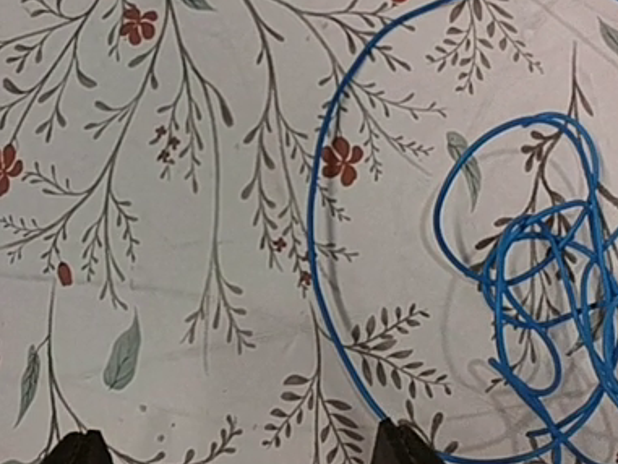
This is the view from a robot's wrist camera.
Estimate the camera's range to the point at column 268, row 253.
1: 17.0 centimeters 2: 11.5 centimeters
1
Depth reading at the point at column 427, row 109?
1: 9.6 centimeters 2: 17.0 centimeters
2
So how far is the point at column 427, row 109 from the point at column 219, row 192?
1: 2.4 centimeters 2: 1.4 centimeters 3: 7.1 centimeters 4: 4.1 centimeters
3
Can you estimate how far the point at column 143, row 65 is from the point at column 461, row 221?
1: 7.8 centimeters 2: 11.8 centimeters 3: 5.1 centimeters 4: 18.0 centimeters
2
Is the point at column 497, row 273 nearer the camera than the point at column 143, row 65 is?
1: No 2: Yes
2
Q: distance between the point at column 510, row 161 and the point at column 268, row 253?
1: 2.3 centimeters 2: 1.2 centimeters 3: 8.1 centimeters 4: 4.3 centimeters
3
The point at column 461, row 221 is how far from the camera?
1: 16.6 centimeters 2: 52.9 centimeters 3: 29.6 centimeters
1
